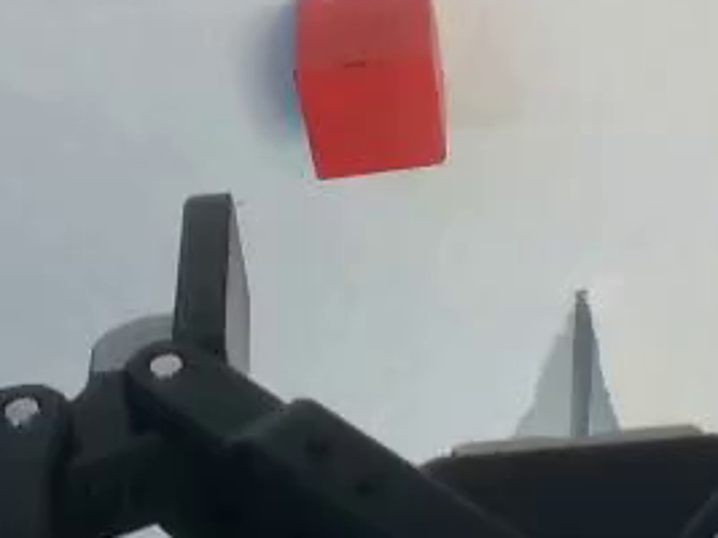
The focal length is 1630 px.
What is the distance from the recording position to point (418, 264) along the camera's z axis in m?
0.70

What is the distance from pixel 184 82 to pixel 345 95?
8.6 centimetres

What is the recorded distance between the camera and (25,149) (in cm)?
65.9

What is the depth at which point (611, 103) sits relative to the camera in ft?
2.11

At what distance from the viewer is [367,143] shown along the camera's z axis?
0.59m

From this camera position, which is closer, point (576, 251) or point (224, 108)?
point (224, 108)

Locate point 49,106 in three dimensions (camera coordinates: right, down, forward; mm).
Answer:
(-121, -63, 645)

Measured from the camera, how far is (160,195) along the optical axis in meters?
0.67

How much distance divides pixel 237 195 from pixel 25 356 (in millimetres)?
137

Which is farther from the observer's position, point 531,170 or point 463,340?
point 463,340

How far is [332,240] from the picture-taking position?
0.69 metres

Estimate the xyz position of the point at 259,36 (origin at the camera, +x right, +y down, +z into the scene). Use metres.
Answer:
(-0.037, -0.087, 0.624)

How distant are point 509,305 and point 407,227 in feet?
0.20

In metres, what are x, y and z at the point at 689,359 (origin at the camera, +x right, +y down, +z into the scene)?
(0.148, 0.040, 0.732)

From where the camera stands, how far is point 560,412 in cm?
75.4

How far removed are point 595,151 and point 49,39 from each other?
0.711ft

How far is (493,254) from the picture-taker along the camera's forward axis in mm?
694

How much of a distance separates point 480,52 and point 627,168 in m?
0.08

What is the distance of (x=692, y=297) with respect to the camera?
709 millimetres

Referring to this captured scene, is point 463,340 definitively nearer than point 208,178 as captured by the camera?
No

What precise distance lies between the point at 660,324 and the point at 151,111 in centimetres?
24.0
